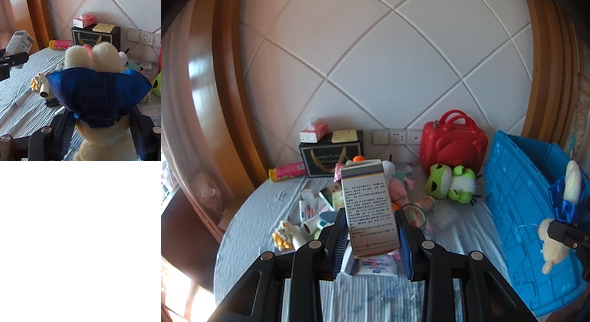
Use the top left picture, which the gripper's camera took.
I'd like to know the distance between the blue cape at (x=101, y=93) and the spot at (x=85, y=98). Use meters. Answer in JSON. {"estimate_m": 0.011}
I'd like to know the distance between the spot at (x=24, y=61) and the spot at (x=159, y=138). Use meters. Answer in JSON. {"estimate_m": 0.222}
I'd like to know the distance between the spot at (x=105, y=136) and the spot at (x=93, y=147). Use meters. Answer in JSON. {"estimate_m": 0.019}
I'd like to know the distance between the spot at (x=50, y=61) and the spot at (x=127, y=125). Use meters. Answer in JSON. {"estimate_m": 0.862}
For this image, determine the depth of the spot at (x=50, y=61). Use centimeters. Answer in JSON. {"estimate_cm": 91.5}
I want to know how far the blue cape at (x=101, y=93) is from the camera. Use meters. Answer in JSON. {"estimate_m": 0.088}
